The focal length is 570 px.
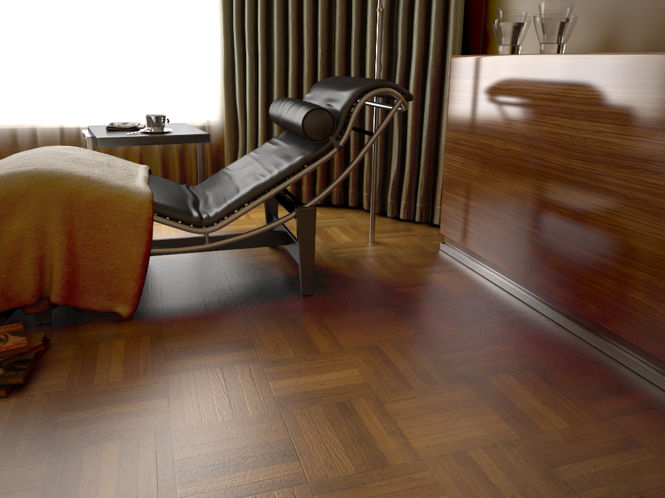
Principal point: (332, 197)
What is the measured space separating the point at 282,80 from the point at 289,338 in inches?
76.7

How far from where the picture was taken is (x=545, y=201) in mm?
1971

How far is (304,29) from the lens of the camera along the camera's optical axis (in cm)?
328

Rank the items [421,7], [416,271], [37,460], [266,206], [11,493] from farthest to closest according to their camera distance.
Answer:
[421,7] → [266,206] → [416,271] → [37,460] → [11,493]

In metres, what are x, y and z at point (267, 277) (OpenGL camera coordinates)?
(-0.26, -0.33, -2.33)

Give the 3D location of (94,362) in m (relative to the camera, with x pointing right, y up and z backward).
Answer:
(-0.69, -0.47, -1.65)

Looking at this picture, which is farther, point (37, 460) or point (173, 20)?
point (173, 20)

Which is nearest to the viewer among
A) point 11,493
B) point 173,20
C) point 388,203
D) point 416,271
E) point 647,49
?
point 11,493

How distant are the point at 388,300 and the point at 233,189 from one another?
0.72 meters

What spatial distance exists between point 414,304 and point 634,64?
106cm

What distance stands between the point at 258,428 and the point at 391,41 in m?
2.30

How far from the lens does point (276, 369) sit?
5.35ft

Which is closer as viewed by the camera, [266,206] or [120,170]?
[120,170]

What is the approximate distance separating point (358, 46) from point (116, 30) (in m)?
1.46

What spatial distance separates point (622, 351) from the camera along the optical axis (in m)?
1.70

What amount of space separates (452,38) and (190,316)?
1.88m

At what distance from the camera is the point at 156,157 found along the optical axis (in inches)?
144

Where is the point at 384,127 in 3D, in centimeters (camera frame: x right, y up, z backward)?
(19, 26, -212)

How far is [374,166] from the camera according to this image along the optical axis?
2.72m

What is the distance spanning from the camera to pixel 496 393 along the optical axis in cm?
153

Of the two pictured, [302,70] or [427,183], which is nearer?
[427,183]

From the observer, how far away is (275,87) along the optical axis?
340 centimetres

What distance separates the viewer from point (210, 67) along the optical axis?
363 cm
